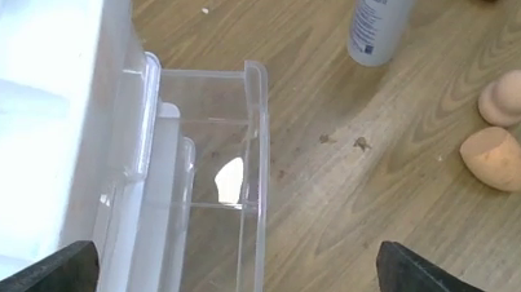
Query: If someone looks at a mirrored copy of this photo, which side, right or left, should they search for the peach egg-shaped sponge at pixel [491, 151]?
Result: left
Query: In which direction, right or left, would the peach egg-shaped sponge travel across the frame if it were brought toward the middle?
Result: left
